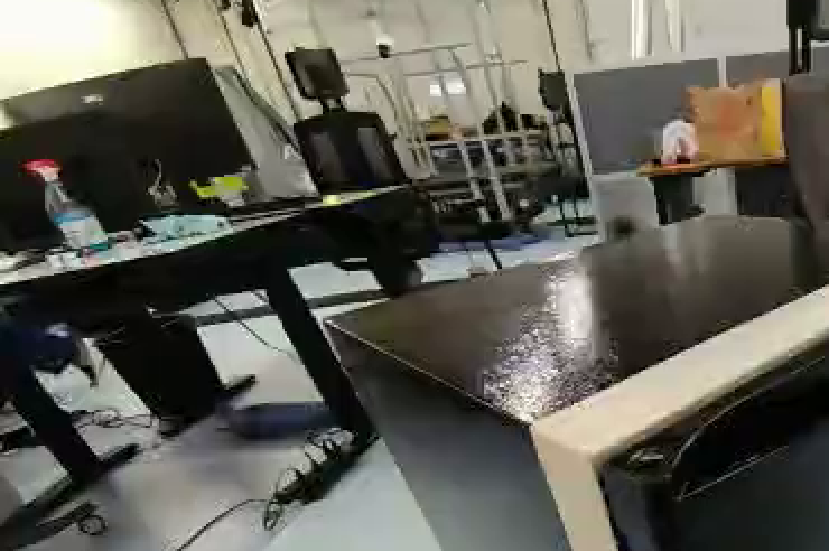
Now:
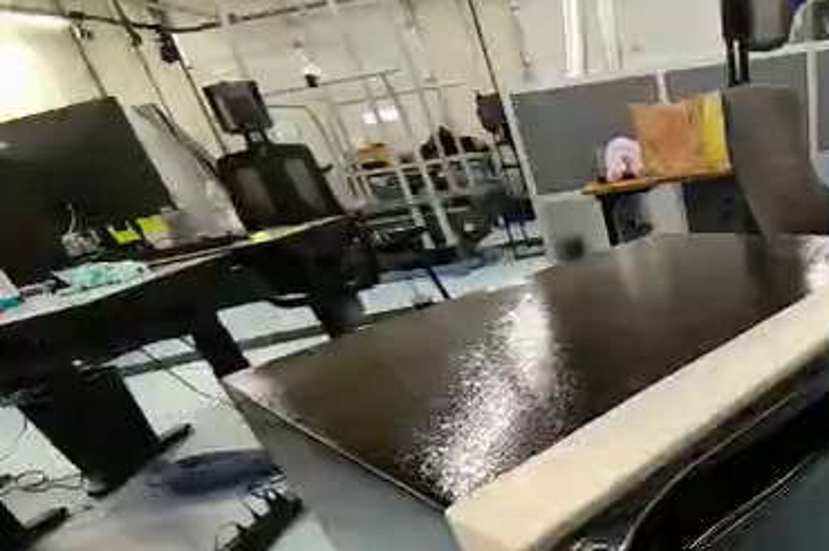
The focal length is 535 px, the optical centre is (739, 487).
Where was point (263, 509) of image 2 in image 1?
[321, 458]
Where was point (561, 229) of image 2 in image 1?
[613, 209]
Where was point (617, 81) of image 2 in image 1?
[678, 64]
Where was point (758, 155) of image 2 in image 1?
[813, 144]
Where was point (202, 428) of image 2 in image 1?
[266, 380]
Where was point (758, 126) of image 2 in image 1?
[815, 115]
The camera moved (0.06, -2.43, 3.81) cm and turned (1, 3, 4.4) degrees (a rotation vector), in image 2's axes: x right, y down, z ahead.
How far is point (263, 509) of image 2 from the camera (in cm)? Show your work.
Match in image 1: (321, 458)
Lens distortion: small
With the camera's turn undone = (321, 458) rotated by (-1, -3, -4.4) degrees = (273, 501)
Disparity in x = 273 - 263 = 10 px
Pixels from centre = 273 - 739 = -466 px
Depth = (focal length * move right - pixels from centre * move ahead) / disparity = (535 * 0.06 - (-466) * 3.81) / 10 = (32.1 - (-1775.46)) / 10 = 1807.56 / 10 = 180.8 cm
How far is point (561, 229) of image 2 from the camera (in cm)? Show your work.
Match in image 1: (613, 209)
Lens distortion: small
With the camera's turn undone = (613, 209) rotated by (-1, -3, -4.4) degrees = (563, 228)
Disparity in x = 563 - 561 = 2 px, too small to triangulate
Depth by eye: about 336.6 cm
